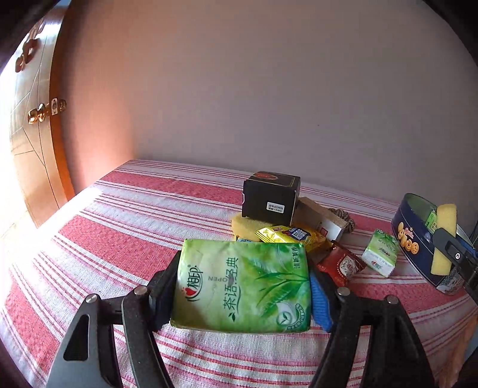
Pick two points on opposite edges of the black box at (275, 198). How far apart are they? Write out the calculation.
Actual size ≈ 6.5 cm
Edge pixels: (242, 193), (296, 202)
Size in the image = sqrt((296 - 242)^2 + (202 - 193)^2) = 55 px
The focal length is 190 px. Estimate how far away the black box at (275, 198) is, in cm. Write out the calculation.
Distance = focal length * actual size / size in the image = 190 * 6.5 / 55 = 22.5 cm
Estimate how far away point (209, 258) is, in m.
0.10
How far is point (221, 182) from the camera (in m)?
0.39
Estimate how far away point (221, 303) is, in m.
0.09
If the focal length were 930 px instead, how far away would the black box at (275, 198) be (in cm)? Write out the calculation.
Distance = focal length * actual size / size in the image = 930 * 6.5 / 55 = 109.9 cm
